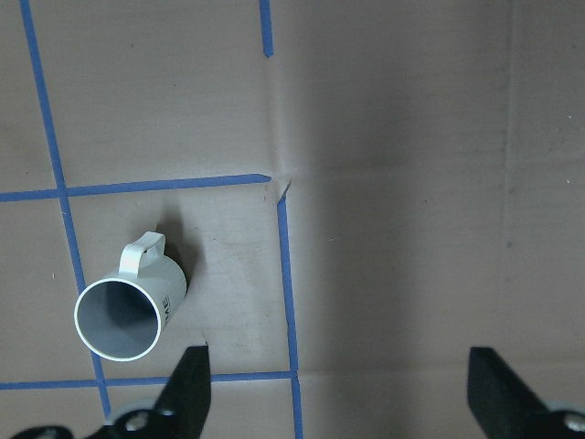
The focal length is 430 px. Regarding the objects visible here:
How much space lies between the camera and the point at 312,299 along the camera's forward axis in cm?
48.4

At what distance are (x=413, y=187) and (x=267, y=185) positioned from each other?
0.505 ft

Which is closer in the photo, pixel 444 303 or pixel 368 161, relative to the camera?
pixel 368 161

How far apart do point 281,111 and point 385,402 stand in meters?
0.363

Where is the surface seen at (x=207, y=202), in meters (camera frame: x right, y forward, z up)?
(-0.100, 0.459, 0.018)

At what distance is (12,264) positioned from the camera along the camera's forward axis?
1.584ft

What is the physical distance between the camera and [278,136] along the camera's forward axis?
44.0 centimetres

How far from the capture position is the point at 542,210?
0.452 meters

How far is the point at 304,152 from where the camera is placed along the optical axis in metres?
0.443

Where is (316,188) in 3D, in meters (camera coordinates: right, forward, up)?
(0.017, 0.452, 0.032)

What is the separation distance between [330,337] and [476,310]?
0.168 meters

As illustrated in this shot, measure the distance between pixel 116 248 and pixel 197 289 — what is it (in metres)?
0.101

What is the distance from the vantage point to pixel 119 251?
477 mm

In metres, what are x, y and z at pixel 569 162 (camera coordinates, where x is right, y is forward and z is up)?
(0.277, 0.438, 0.058)

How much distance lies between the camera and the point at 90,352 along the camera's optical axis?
51.0cm

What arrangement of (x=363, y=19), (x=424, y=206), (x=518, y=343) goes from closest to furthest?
(x=363, y=19)
(x=424, y=206)
(x=518, y=343)

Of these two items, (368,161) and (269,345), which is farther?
(269,345)

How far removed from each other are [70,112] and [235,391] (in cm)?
36.5

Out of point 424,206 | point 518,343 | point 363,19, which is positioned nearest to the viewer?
point 363,19

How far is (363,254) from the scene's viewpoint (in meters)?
0.469

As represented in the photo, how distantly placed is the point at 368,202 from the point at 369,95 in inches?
4.31

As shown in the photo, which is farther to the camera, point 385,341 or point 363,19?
point 385,341

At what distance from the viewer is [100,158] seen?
1.475ft
